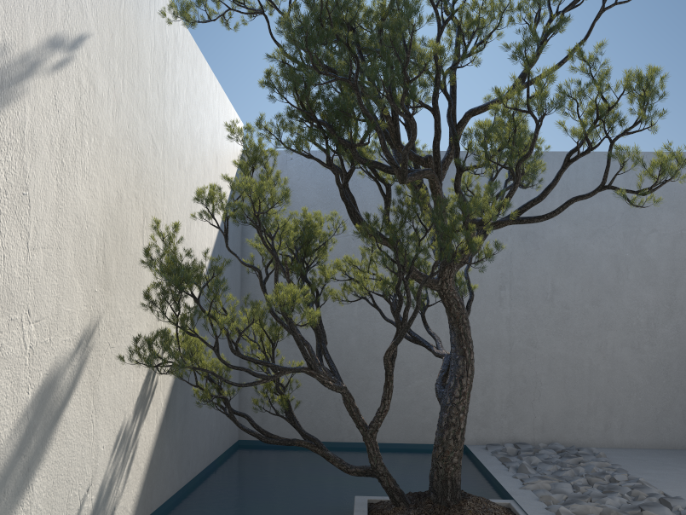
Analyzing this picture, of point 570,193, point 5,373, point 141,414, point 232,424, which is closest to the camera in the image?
point 5,373

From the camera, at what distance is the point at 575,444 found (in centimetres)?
692

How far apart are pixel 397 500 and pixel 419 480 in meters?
1.44

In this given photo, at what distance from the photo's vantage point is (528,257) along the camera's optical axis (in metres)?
7.11

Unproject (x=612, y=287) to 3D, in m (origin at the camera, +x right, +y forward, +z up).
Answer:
(2.50, 7.06, -0.29)

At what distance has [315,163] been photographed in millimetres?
7258

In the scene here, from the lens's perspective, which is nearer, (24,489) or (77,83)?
(24,489)

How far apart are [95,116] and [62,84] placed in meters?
0.35

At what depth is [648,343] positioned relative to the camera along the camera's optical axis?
700 cm

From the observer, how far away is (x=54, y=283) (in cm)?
287

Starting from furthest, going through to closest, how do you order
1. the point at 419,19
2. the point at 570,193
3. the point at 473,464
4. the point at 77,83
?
the point at 570,193, the point at 473,464, the point at 77,83, the point at 419,19

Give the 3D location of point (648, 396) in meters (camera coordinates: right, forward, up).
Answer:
(2.84, 6.95, -1.28)

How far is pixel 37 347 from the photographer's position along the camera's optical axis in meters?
2.70

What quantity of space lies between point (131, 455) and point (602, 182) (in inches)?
103

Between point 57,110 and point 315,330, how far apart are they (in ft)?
6.60

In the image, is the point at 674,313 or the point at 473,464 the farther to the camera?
the point at 674,313

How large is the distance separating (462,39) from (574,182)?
3.95m

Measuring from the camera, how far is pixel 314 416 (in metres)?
7.02

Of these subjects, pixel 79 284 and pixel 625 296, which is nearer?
pixel 79 284

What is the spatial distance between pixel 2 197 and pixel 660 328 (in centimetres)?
614

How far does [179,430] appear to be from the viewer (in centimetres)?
475

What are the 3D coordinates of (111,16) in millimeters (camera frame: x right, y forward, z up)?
(-1067, 3581, 1099)

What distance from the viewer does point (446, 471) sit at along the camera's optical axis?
4002mm
